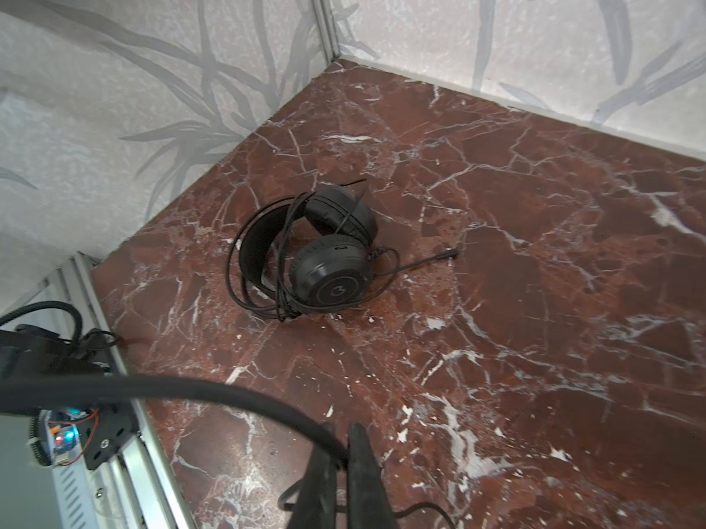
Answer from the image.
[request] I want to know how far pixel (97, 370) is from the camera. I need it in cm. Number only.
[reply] 40.3
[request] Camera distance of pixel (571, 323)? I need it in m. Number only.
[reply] 0.339
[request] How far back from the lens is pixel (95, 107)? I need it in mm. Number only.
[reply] 508
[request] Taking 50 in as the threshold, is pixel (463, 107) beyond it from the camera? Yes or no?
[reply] No
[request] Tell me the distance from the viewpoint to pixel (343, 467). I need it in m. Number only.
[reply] 0.088
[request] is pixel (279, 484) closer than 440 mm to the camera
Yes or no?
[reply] Yes
